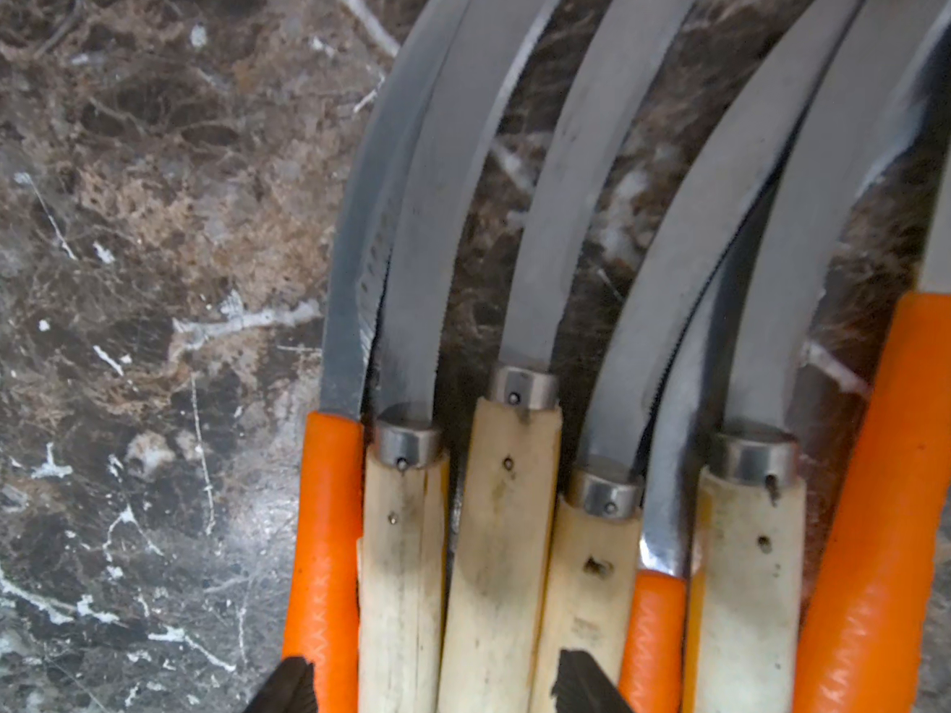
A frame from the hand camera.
Considering the outermost orange handle located at <865, 617> and the orange sickle handle located at <652, 660>, the object closer to the gripper's fingertips is the orange sickle handle.
The horizontal direction the outermost orange handle located at <865, 617> must move in the image to reach the wooden handle located at <513, 458> is left.
The way the wooden handle located at <513, 458> must go, vertically in the frame, to land at the outermost orange handle located at <865, 617> is down.
